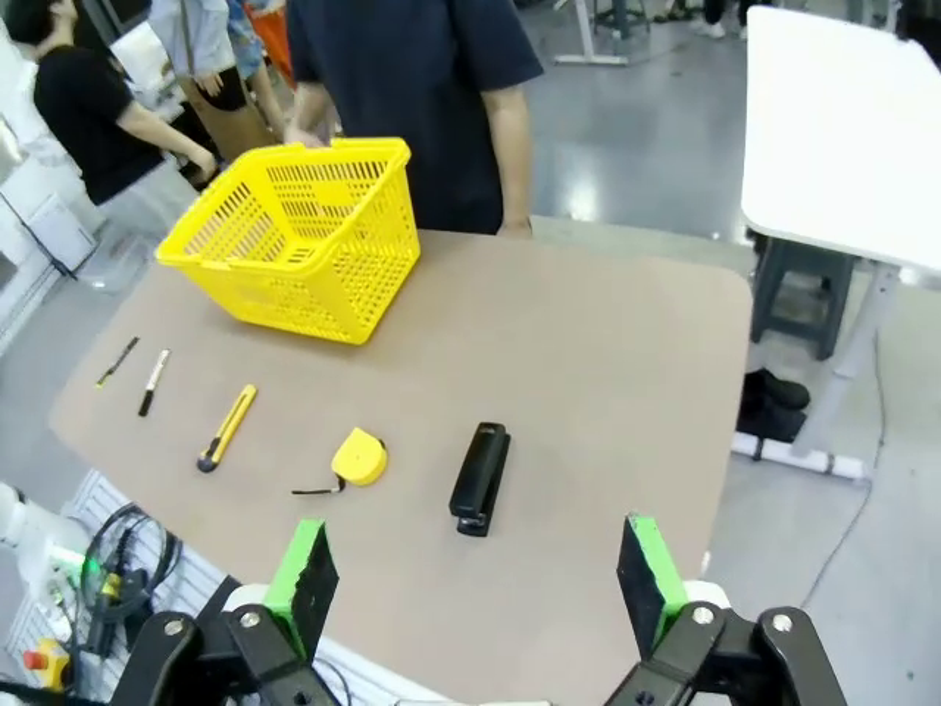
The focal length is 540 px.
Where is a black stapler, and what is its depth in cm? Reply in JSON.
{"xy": [481, 471], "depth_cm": 53.1}
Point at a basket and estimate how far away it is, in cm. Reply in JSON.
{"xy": [299, 241], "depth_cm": 90.6}
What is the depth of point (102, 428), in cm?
79.5
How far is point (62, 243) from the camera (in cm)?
311.3
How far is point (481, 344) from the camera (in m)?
0.68
